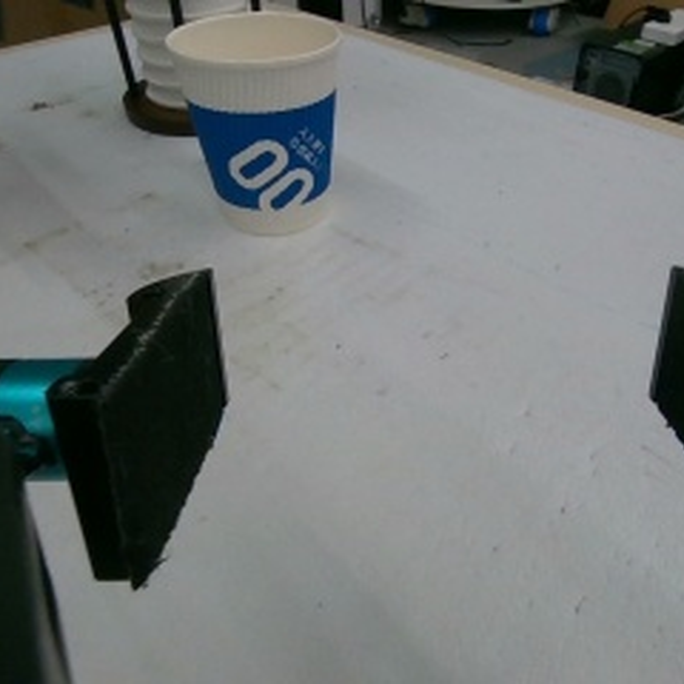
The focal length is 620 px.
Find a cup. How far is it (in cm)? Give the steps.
Position in the image: (257, 135)
Edges: (195, 122), (332, 122)
Size in pixels = 332 − 195 = 137 px
Actual size ≈ 6.4 cm
Distance from the camera = focal length × actual size ÷ size in pixels = 620 × 6.4 ÷ 137 = 29.0 cm
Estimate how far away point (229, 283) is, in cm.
29.4
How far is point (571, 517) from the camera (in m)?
0.202
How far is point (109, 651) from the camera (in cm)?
17.0
